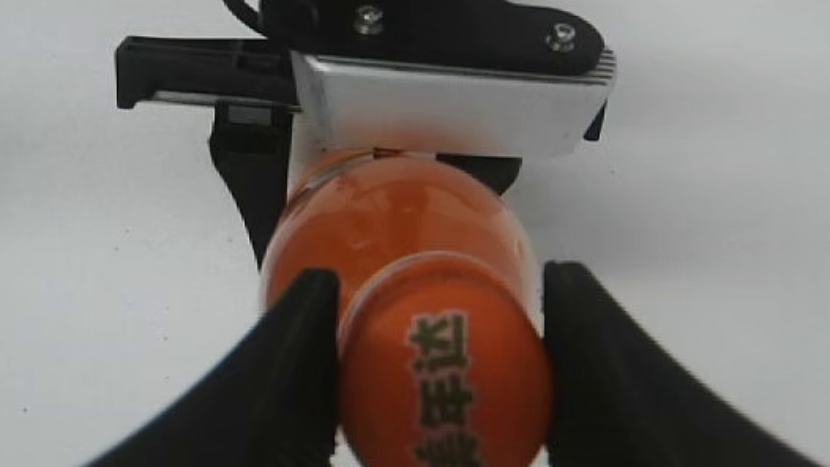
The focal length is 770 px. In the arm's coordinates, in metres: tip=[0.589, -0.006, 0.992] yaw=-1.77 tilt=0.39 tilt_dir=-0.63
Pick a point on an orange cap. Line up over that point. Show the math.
Orange cap: at (444, 379)
Going straight down, the gripper lands at: (443, 323)
Offset right in the image ≈ -0.004 m
Offset up in the image ≈ -0.001 m
Image right, in the arm's axes = (cos(yaw), sin(yaw)) = (cos(-1.77), sin(-1.77)) = (-0.198, -0.980)
Image up, in the arm's axes = (-sin(yaw), cos(yaw)) = (0.980, -0.198)
Move = offset right · image right + offset up · image up = -0.004 · (-0.198, -0.980) + (-0.001) · (0.980, -0.198) = (0.000, 0.004) m
Target = tip + move = (0.589, -0.006) + (0.000, 0.004) = (0.589, -0.002) m
Distance to move = √(0.000² + 0.004²) = 0.004 m
Lined up before moving (within 0.02 m)? 0.004 < 0.02, so yes
